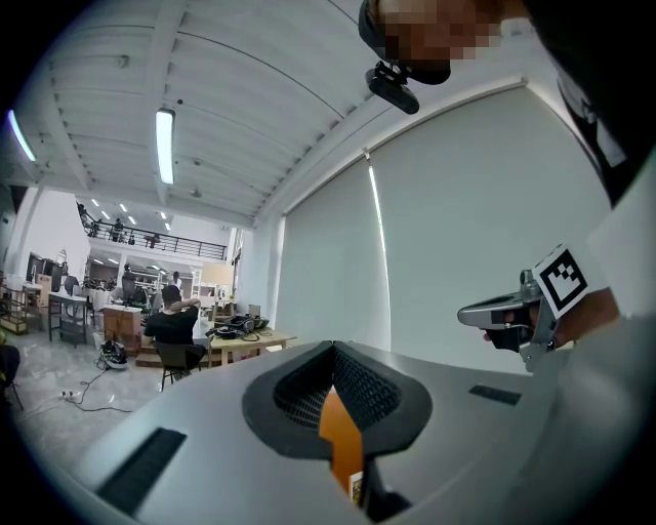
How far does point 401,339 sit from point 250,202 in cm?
302.1

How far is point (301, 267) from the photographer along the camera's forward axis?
1.92 metres

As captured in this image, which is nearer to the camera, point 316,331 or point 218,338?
point 218,338

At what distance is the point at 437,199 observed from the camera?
0.89 metres

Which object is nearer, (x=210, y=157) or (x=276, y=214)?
(x=210, y=157)

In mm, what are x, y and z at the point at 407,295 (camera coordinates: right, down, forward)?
(509, 208, 980)

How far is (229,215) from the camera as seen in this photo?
2.71m

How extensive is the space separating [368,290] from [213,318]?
2.99m

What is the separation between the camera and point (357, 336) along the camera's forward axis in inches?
49.03

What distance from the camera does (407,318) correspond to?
37.57 inches

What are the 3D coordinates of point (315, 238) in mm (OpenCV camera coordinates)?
(-197, -313, 1795)

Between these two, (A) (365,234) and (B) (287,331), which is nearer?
(A) (365,234)

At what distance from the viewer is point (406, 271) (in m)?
1.00

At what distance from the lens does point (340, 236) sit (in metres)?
1.51

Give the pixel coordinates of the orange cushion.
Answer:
(342, 442)

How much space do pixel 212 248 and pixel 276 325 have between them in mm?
4042

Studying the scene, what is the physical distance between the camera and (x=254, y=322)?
156.3 centimetres

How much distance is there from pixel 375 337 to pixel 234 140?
97.96 inches

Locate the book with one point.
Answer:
(358, 487)
